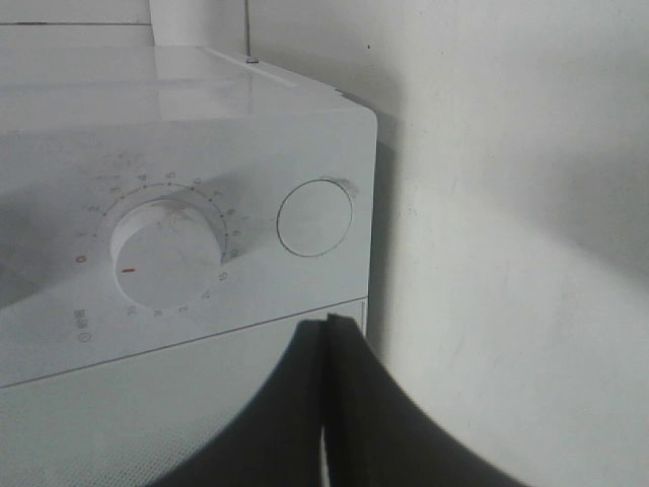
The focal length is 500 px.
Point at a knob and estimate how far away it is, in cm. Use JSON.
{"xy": [165, 251], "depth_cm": 17.6}
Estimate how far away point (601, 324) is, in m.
0.147
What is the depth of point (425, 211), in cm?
22.0
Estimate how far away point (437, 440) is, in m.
0.070
